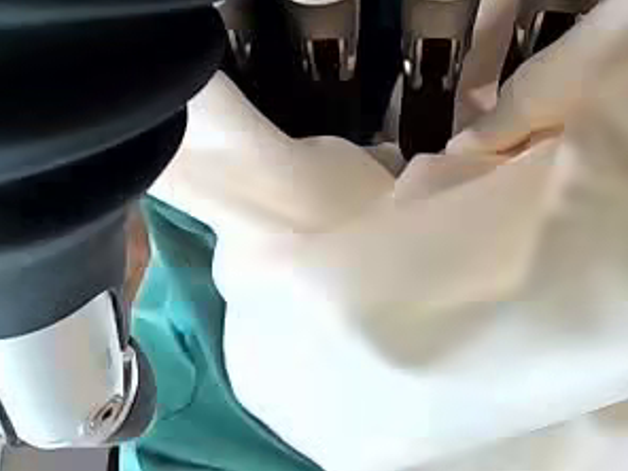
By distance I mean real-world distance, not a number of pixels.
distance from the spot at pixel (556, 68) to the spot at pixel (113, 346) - 8.1 cm.
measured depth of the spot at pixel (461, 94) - 10.4 cm.
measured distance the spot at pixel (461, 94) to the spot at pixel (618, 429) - 6.4 cm.
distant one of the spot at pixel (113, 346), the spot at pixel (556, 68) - The spot at pixel (113, 346).
